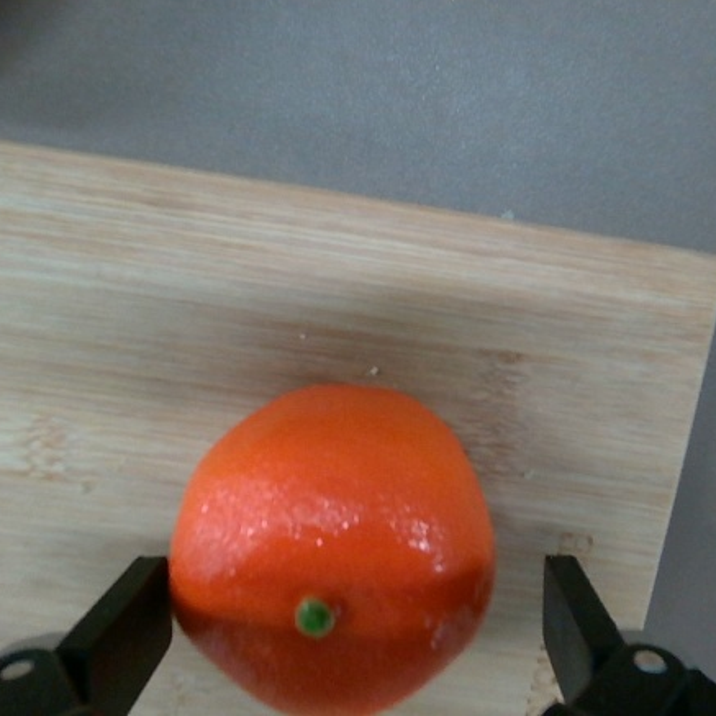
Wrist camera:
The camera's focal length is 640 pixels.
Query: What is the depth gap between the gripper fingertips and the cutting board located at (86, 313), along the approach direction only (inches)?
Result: Roughly 0.5in.
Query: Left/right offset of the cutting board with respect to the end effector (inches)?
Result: Probably 2.9in to the left.
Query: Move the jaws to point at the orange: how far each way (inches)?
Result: Approximately 0.1in to the left and 1.0in up.
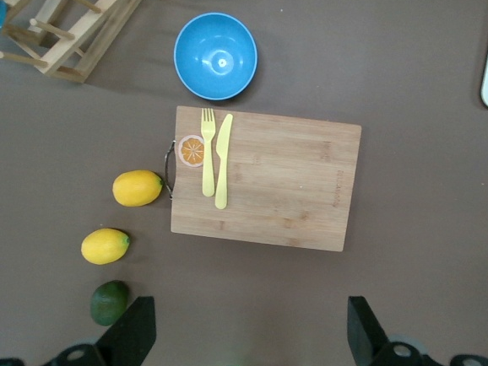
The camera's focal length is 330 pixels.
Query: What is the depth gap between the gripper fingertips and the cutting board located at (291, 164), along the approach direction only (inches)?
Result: Roughly 17.0in.
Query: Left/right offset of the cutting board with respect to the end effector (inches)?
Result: Probably 1.7in to the right.
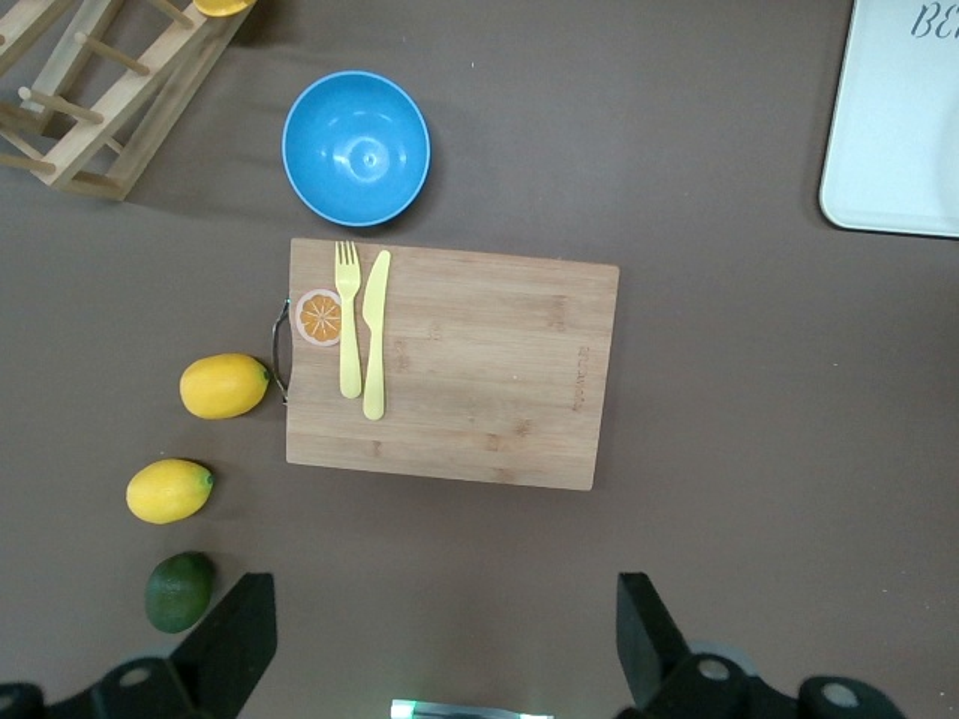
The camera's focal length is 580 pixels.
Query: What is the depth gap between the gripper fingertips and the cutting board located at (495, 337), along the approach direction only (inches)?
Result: Roughly 17.0in.
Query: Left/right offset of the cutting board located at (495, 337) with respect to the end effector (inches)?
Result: Probably 0.8in to the right.
